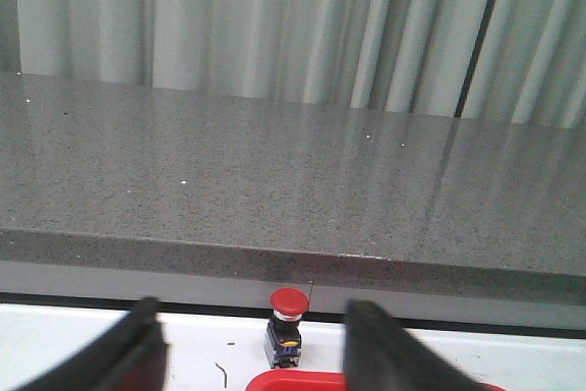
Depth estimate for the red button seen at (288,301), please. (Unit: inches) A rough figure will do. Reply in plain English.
In this image, the depth of the red button seen at (288,301) is roughly 19 in.
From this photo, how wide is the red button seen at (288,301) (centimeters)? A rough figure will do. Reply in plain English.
The real-world width of the red button seen at (288,301) is close to 4 cm.
